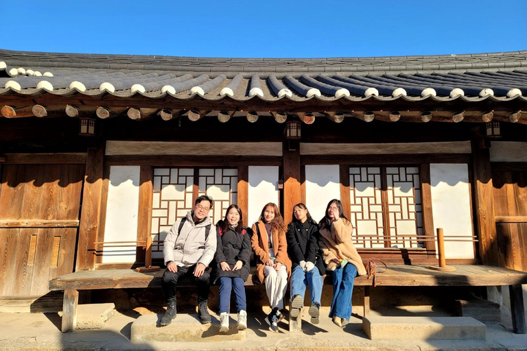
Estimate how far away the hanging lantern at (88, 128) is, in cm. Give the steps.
Opposite edges: (87, 117), (87, 136)
True size ~ 29.1 cm
Size in the image = 136 - 117 = 19 px
Focal length ~ 320 px
Depth = focal length * true size / size in the image = 320 * 29.1 / 19 = 490.1 cm
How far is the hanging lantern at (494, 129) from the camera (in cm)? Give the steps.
Opposite edges: (493, 120), (493, 139)
True size ~ 28.8 cm
Size in the image = 139 - 120 = 19 px
Depth = focal length * true size / size in the image = 320 * 28.8 / 19 = 485.1 cm
